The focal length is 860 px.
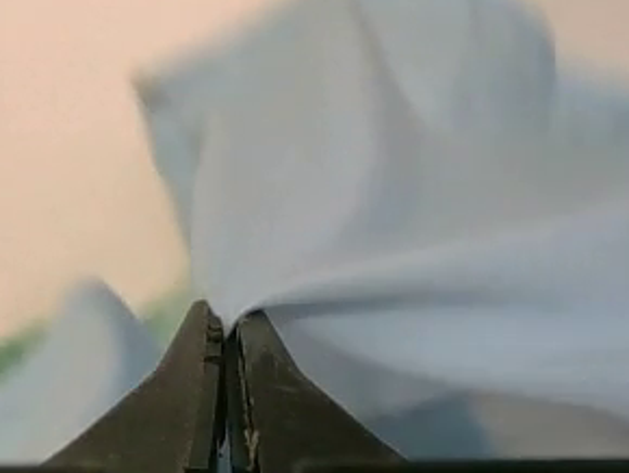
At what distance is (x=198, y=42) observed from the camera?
0.461m

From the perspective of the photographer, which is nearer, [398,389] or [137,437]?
[137,437]

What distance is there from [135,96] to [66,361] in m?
0.147

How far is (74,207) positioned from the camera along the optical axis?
17.90 inches

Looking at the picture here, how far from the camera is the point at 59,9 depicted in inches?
19.01

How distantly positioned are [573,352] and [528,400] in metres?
0.029

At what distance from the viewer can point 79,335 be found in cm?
43.1

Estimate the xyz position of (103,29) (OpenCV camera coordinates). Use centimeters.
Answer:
(-12.2, -11.9, 47.4)

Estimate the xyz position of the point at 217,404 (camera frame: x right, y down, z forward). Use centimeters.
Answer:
(-1.1, 1.9, 9.7)

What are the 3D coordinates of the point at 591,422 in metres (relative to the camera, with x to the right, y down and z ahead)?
(0.117, 0.078, 0.379)

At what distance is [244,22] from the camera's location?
46.0 centimetres

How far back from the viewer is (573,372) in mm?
369

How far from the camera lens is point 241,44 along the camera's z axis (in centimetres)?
45.2

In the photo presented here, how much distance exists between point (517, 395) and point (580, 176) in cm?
10.1

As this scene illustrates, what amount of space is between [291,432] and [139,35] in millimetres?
414

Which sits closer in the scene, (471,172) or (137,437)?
(137,437)

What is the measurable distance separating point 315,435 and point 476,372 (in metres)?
0.291

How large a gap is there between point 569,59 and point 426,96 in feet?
0.247

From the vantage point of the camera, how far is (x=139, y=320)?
43.1 centimetres

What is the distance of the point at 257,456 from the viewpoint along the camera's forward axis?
82mm
